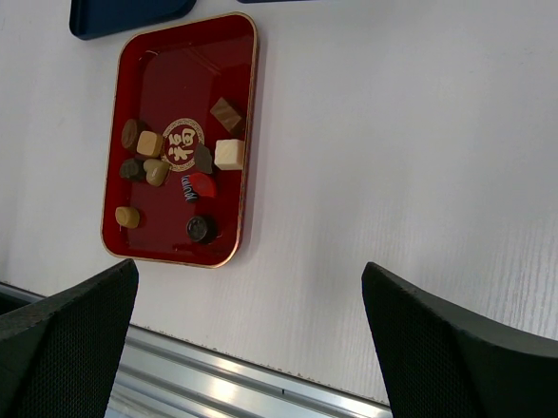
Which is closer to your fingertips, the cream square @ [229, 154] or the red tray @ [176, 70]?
cream square
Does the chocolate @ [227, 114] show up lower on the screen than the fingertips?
no
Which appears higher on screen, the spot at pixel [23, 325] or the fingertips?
the fingertips
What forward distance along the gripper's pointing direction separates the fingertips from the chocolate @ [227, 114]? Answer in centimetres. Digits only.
21.7
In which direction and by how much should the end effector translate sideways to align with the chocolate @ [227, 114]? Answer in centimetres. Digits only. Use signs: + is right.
-2.4
